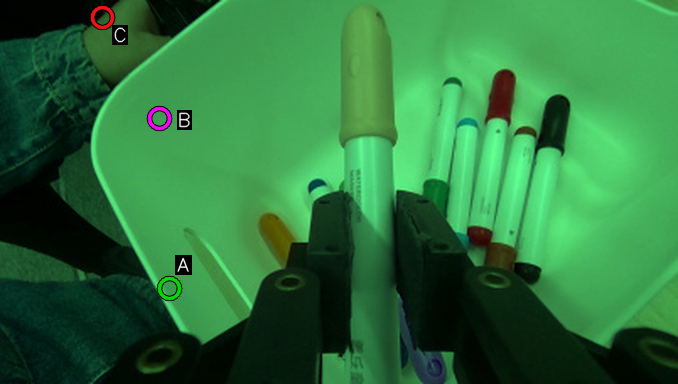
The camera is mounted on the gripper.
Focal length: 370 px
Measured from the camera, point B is 17.4cm away.
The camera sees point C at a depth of 28.3cm.
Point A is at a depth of 11.9cm.
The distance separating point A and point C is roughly 26.6cm.
